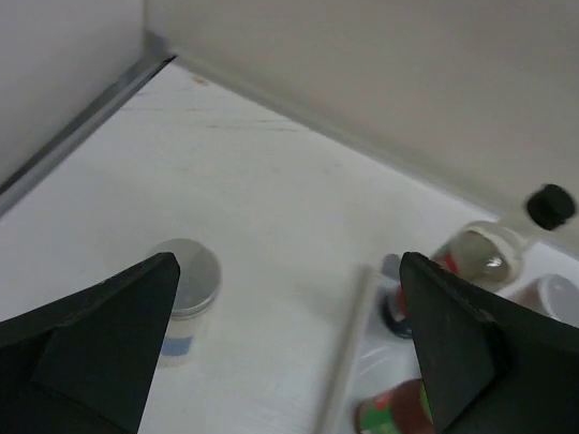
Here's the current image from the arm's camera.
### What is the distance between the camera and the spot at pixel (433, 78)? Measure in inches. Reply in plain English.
From the viewpoint of this photo, the spot at pixel (433, 78) is 21.7 inches away.

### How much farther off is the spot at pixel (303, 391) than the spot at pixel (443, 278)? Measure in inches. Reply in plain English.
Depth-wise, the spot at pixel (303, 391) exceeds the spot at pixel (443, 278) by 12.2 inches.

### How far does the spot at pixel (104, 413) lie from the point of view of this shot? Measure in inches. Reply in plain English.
From the lens, the spot at pixel (104, 413) is about 3.9 inches away.

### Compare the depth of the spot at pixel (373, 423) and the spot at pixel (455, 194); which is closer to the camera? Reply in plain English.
Of the spot at pixel (373, 423) and the spot at pixel (455, 194), the camera is closer to the spot at pixel (373, 423).

